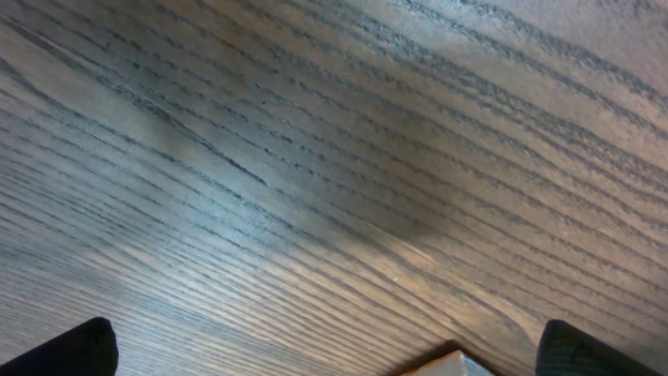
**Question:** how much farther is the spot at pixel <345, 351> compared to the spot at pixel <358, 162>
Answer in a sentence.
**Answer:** The depth gap between the spot at pixel <358, 162> and the farther spot at pixel <345, 351> is 2 in.

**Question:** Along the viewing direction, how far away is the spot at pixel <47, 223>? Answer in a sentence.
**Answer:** The spot at pixel <47, 223> appears at a camera distance of 5 in.

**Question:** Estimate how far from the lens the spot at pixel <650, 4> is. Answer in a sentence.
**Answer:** In camera coordinates, the spot at pixel <650, 4> has a depth of 4 in.

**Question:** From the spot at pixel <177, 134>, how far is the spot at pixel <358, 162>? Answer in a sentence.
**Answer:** Going straight from the spot at pixel <177, 134> to the spot at pixel <358, 162> covers 2 in.

